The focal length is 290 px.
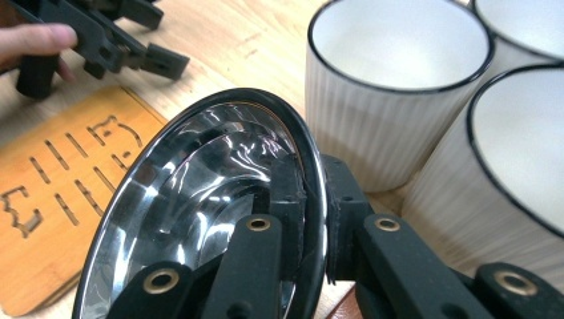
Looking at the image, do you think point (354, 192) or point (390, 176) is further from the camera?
point (390, 176)

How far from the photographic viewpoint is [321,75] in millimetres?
136

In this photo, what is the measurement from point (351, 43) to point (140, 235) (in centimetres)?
16.8

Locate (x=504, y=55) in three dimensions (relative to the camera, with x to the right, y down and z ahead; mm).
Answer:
(106, -49, 136)

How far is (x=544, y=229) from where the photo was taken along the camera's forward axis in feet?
0.29

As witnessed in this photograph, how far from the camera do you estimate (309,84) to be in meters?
0.16

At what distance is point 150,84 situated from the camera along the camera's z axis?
0.28 m

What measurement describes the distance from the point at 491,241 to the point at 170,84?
26.8 centimetres

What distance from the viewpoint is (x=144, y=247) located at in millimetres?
153

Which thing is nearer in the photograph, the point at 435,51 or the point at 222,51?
the point at 435,51

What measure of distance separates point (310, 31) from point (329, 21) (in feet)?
0.08

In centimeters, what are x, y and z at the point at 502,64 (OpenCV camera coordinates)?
(10.5, -4.5, 13.6)

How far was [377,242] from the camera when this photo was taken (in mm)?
64

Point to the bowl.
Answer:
(193,205)

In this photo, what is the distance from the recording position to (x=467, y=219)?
114 mm

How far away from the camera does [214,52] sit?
0.30m

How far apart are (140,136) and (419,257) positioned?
22.5cm

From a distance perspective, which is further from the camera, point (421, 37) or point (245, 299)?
point (421, 37)
